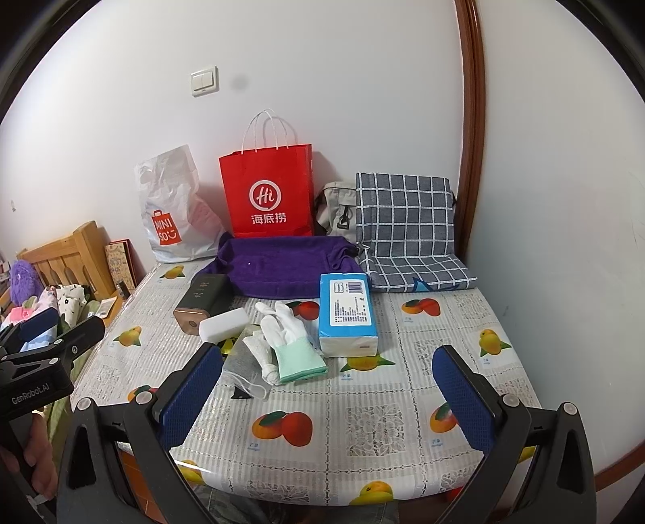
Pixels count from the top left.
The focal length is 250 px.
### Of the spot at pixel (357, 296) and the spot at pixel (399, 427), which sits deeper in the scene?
the spot at pixel (357, 296)

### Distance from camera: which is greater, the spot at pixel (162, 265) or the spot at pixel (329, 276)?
the spot at pixel (162, 265)

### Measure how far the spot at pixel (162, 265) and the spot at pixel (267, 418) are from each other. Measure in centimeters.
around 58.8 centimeters

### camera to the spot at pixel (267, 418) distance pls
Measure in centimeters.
around 30.1 centimeters

